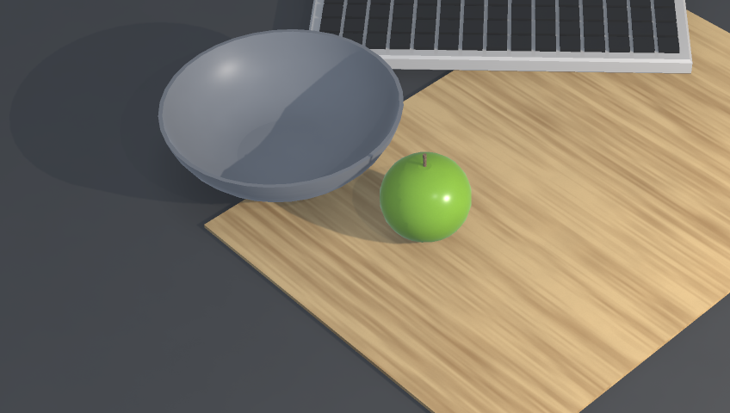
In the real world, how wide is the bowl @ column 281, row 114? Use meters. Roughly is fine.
0.2 m
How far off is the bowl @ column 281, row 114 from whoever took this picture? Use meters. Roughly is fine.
1.2 m
